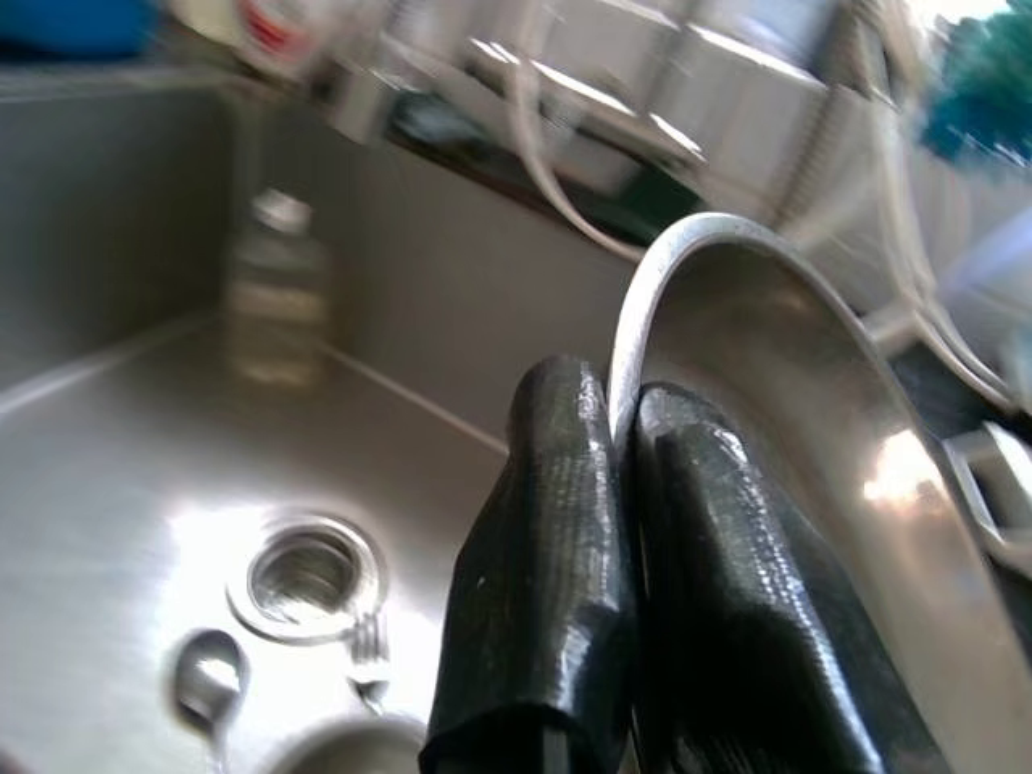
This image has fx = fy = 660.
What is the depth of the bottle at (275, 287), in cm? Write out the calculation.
Actual span ≈ 7.9 cm
Edge pixels: (229, 287), (326, 287)
Span in pixels = 326 - 229 = 97 px
Depth = focal length · actual span / span in pixels = 660 · 7.9 / 97 = 53.8 cm
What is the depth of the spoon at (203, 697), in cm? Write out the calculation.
Actual span ≈ 3.5 cm
Edge pixels: (175, 690), (234, 706)
Span in pixels = √((234 - 175)² + (706 - 690)²) = 61 px
Depth = focal length · actual span / span in pixels = 660 · 3.5 / 61 = 37.9 cm
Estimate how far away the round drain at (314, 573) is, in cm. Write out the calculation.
Actual span ≈ 9.5 cm
Edge pixels: (277, 638), (344, 522)
Span in pixels = √((344 - 277)² + (638 - 522)²) = 134 px
Depth = focal length · actual span / span in pixels = 660 · 9.5 / 134 = 46.8 cm
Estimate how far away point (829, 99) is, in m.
0.415
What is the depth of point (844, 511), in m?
0.199
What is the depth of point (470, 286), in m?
0.527
